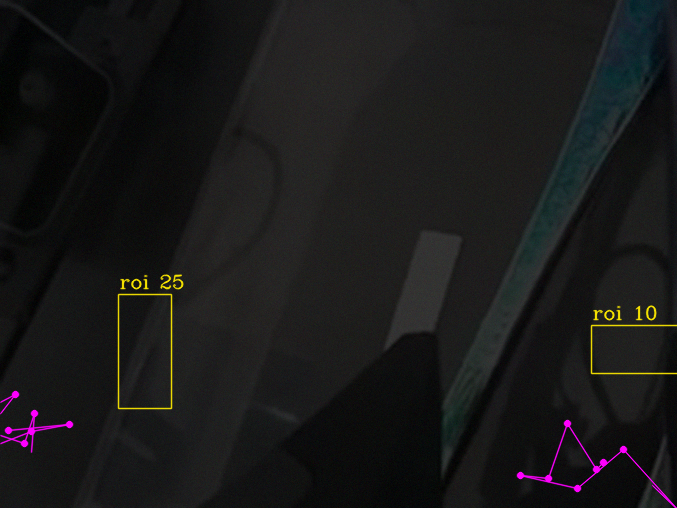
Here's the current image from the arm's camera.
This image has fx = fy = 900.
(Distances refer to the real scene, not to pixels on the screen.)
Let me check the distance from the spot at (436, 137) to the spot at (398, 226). about 22 mm
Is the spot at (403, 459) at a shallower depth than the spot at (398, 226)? yep
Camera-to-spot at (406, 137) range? about 207 mm
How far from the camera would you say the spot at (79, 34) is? about 208 mm
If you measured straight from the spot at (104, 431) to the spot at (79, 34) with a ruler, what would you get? about 88 mm
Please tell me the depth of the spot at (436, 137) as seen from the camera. about 204 mm
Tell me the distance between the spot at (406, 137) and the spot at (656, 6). about 63 mm
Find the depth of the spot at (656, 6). about 192 mm
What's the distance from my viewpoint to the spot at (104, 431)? about 211 mm
